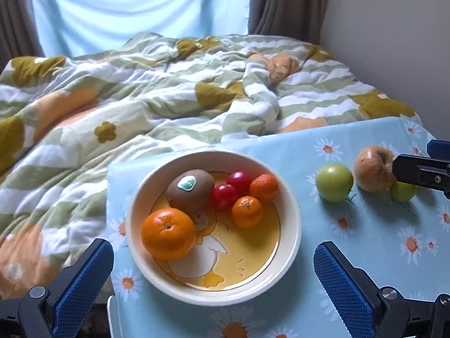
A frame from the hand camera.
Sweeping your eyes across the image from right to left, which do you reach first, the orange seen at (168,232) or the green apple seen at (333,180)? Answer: The green apple.
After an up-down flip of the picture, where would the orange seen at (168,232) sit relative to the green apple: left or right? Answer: Left.
